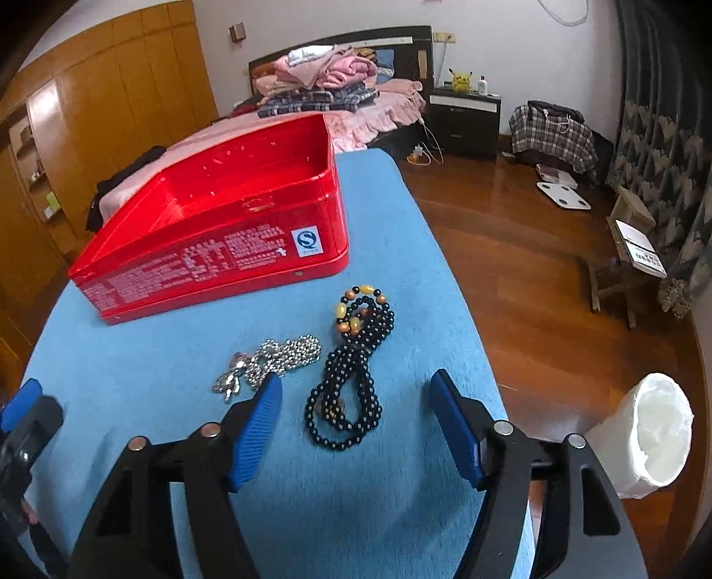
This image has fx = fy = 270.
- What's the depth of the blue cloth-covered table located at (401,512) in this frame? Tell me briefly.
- About 3.3 inches from the camera.
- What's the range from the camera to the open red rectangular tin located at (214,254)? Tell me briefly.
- Close to 5.8 inches.
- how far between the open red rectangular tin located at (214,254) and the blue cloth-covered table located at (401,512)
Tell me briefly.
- 6.5 inches or so.
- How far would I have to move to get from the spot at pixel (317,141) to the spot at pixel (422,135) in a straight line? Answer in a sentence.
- I'd say 64.8 inches.
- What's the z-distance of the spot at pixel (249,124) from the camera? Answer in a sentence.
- It's about 42.6 inches away.
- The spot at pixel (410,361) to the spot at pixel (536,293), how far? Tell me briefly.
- Roughly 33.8 inches in a straight line.
